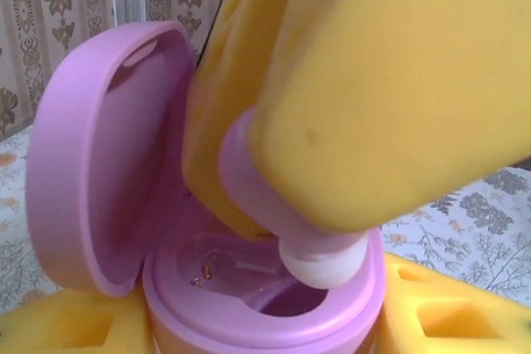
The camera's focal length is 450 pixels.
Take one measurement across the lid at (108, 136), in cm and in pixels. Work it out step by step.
Physical span: about 3.8 cm
Opposite edges: (98, 292), (116, 28)
Span in pixels = sqrt((116 - 98)^2 + (292 - 28)^2) = 265 px
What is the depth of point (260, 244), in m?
0.077
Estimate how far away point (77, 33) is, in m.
0.738
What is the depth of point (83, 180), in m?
0.053
